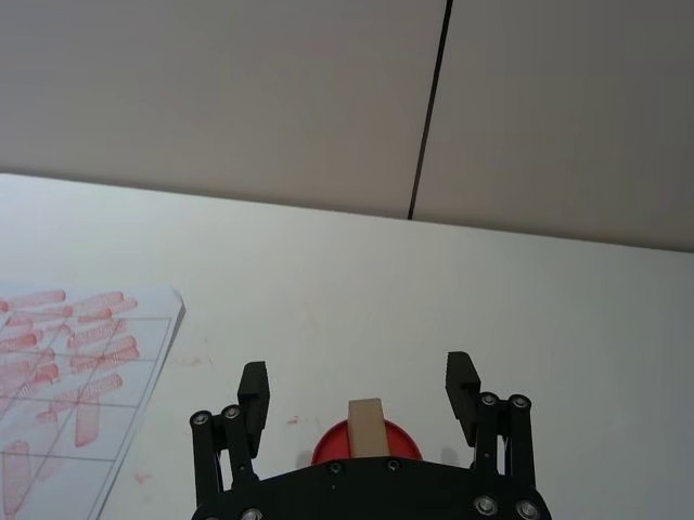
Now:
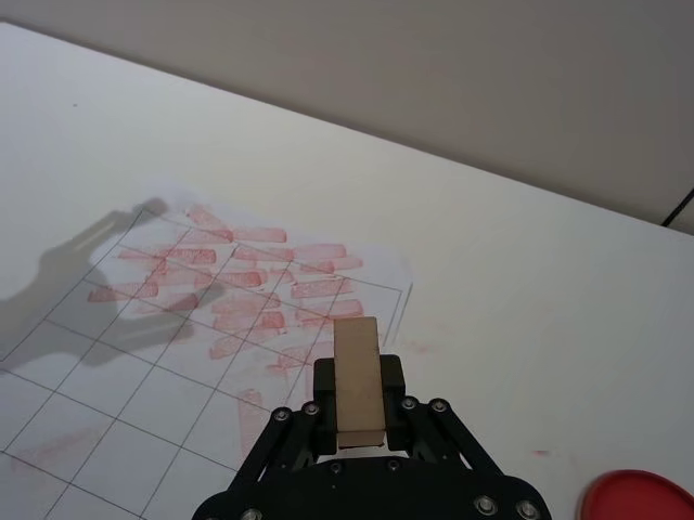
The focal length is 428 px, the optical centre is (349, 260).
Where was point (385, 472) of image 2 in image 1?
on the gripper
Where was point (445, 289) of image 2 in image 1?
[214, 309]
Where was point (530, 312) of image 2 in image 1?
[290, 311]
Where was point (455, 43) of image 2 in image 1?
[200, 105]
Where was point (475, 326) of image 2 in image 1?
[240, 334]
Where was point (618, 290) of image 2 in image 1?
[366, 277]
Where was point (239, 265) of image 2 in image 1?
[13, 332]
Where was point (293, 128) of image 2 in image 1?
[78, 199]
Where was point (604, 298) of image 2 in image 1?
[354, 286]
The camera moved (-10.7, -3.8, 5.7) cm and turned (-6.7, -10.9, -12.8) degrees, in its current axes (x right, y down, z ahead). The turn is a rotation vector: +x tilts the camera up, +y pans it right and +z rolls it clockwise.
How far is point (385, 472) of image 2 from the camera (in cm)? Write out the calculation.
Match in image 1: it moves with the camera, so can't triangulate
Depth ≈ 10.7 cm
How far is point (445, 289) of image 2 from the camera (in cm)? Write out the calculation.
Match in image 1: (214, 309)
Lens distortion: small
With the camera's turn undone = (214, 309) rotated by (6.7, 10.9, 12.8) degrees = (298, 237)
Parallax in x = 298 - 445 = -147 px
Pixels from centre = 298 - 349 = -51 px
Depth = (focal length × move right - pixels from centre × move ahead) / parallax = (428 × (-10.7) - (-51) × 5.7) / (-147) = (-4579.6 - (-290.7)) / (-147) = -4288.9 / (-147) = 29.2 cm
